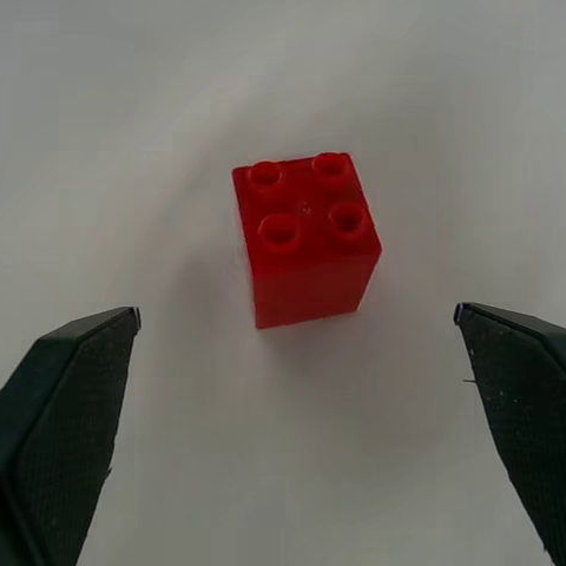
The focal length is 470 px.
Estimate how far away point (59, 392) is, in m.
0.06
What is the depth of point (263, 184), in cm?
12.0
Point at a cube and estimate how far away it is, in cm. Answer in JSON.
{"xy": [307, 237], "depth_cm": 11.3}
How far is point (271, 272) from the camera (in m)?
0.11
